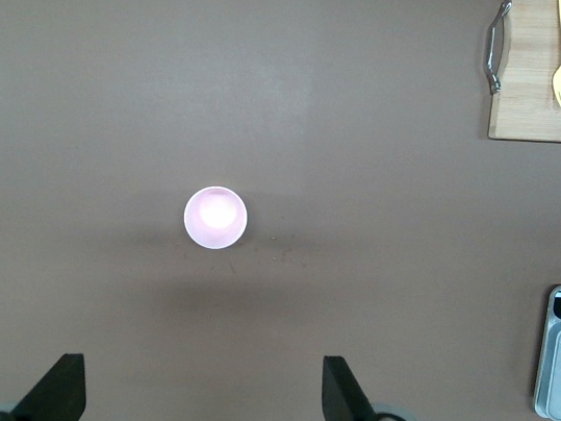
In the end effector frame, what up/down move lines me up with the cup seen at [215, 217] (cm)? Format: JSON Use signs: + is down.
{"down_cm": -2.1}
